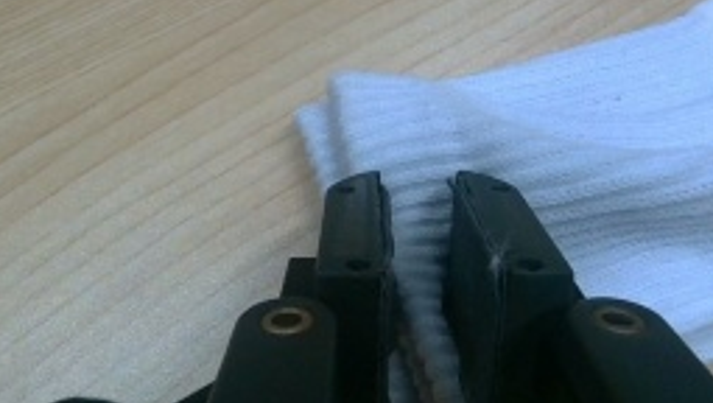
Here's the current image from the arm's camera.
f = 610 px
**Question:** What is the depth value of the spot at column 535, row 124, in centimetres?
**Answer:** 11.4

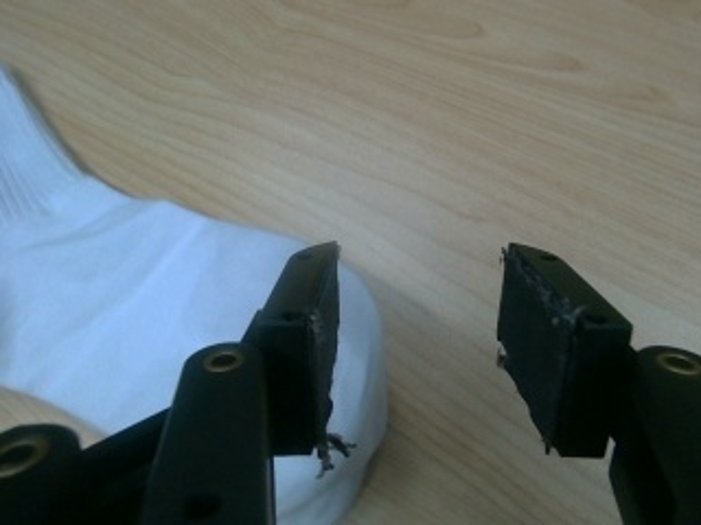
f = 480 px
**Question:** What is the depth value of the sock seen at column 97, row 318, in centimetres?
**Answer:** 18.0

